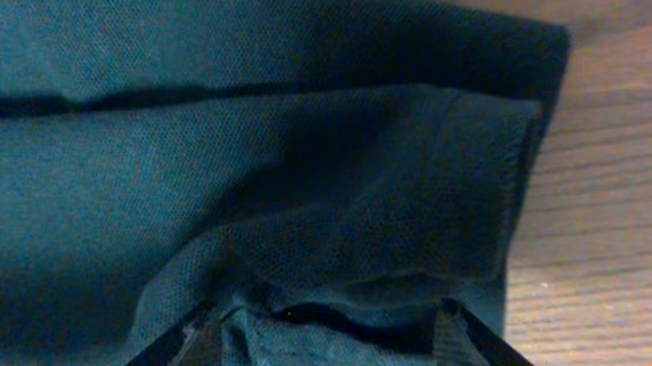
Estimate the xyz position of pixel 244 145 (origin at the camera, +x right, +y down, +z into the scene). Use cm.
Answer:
(-1.9, -0.9, 10.3)

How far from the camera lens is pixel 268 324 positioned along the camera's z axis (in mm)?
104

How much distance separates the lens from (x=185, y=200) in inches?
4.27

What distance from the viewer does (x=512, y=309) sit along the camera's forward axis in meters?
0.117

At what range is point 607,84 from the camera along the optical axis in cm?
10.1

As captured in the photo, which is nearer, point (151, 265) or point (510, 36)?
point (510, 36)

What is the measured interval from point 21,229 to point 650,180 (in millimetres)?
165

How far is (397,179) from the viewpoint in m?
0.088

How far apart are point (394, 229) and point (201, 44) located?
2.48 inches

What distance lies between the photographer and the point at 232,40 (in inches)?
4.01

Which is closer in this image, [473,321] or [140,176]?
[473,321]

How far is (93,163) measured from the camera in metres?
0.109

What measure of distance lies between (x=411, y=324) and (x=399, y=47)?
0.065 metres

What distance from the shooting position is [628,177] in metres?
0.106

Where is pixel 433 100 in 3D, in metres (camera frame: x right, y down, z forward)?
(0.023, -0.018, 0.093)

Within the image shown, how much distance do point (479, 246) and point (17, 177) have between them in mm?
116

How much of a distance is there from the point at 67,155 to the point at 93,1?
0.038 metres

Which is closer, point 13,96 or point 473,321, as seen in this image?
point 473,321

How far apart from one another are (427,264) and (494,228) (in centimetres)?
1.5

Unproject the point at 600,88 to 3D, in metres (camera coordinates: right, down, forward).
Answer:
(0.065, -0.022, 0.101)

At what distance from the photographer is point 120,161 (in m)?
0.108
